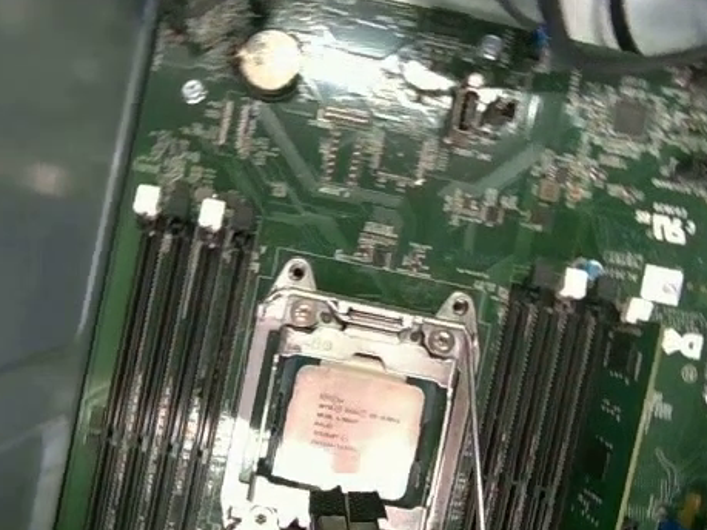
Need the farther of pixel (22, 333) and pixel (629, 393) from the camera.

pixel (629, 393)

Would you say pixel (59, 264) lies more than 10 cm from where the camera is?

Yep.

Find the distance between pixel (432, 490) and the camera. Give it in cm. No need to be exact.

21

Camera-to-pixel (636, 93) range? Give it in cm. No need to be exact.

22

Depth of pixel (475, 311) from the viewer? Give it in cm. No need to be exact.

21

